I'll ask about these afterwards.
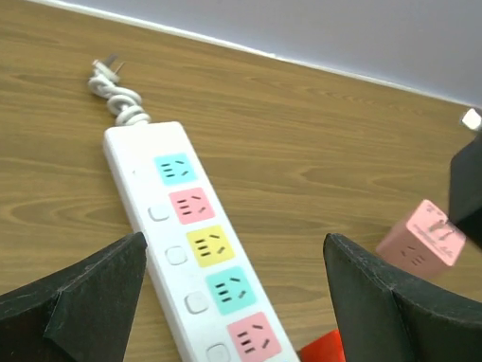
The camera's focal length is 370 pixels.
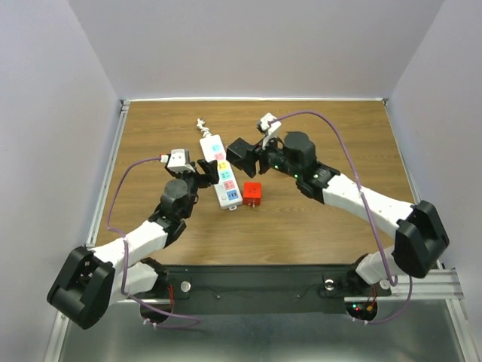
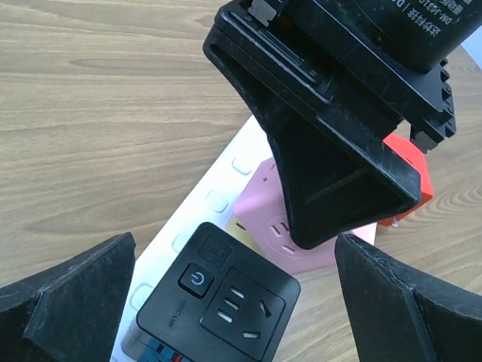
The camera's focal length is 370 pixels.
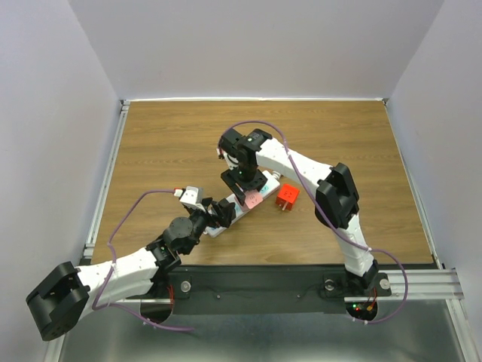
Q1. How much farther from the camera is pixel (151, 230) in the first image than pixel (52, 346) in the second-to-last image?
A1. 0.214 m

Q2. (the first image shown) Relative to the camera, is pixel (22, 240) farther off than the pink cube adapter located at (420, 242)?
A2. nope

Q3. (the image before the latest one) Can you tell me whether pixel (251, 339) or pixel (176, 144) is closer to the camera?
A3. pixel (251, 339)

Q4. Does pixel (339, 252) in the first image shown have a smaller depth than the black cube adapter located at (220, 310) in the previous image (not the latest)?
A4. yep

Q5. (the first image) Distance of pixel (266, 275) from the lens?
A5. approx. 0.346 m

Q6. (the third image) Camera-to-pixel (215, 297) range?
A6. approx. 0.159 m

